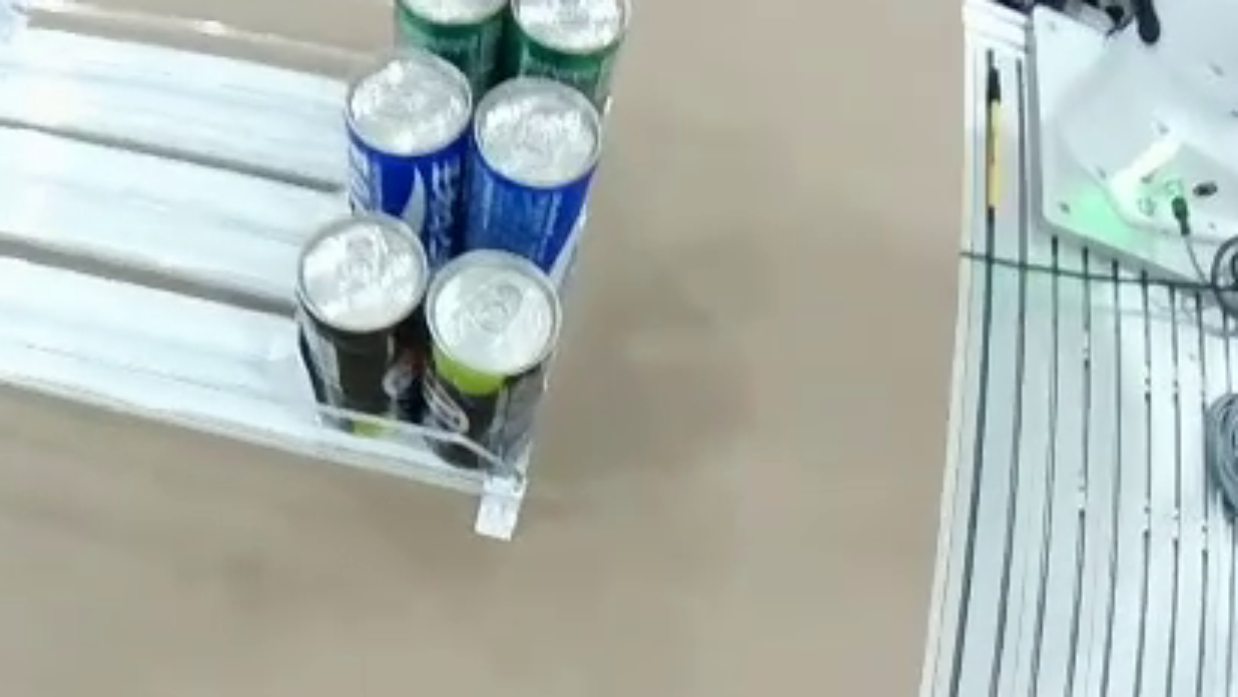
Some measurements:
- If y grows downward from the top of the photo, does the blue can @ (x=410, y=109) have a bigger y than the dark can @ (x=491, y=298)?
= no
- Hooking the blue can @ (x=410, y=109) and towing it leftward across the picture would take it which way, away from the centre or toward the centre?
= away from the centre
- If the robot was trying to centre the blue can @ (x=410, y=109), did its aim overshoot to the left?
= no
